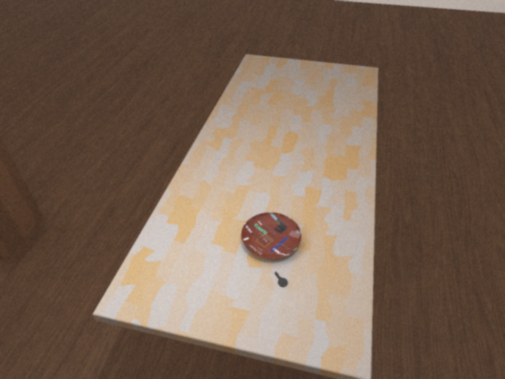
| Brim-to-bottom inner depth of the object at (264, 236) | 1.9 centimetres |
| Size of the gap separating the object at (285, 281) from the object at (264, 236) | 3.1 centimetres |
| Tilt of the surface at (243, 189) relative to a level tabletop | 0 deg |
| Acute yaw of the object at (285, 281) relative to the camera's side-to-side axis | 52 deg |
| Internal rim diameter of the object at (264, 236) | 15.2 centimetres |
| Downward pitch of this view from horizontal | 43 deg |
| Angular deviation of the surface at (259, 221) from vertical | 59 deg |
